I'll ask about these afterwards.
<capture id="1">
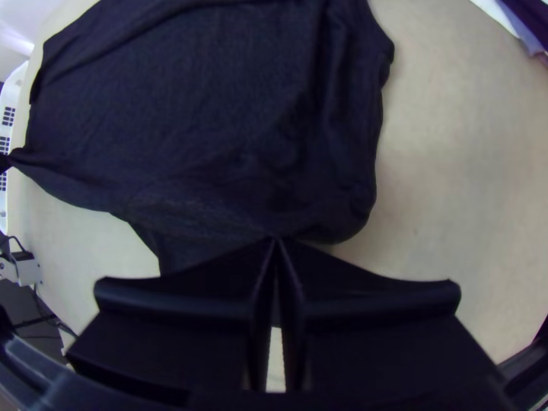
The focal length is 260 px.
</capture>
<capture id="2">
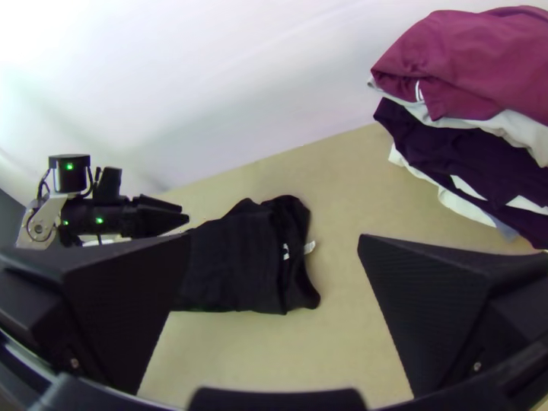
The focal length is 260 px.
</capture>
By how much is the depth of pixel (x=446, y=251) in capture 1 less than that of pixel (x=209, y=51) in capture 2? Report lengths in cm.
27.5 cm.
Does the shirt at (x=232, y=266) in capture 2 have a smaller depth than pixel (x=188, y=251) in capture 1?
No.
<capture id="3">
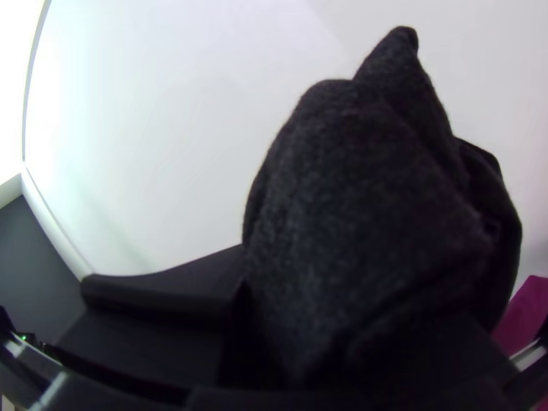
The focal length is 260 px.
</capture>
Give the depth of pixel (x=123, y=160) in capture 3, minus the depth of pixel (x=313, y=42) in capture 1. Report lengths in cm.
33.2 cm.
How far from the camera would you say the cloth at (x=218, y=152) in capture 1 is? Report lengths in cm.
21.6 cm.
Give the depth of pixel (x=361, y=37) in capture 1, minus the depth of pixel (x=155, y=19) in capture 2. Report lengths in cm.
-19.7 cm.
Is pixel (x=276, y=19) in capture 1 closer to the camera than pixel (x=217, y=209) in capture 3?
Yes.
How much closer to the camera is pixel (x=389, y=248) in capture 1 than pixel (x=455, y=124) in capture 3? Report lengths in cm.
7.5 cm.
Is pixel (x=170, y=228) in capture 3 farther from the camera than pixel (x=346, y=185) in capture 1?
Yes.
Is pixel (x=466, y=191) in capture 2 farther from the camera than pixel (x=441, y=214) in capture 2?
No.
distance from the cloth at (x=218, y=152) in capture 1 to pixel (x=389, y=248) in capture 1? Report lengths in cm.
16.0 cm.
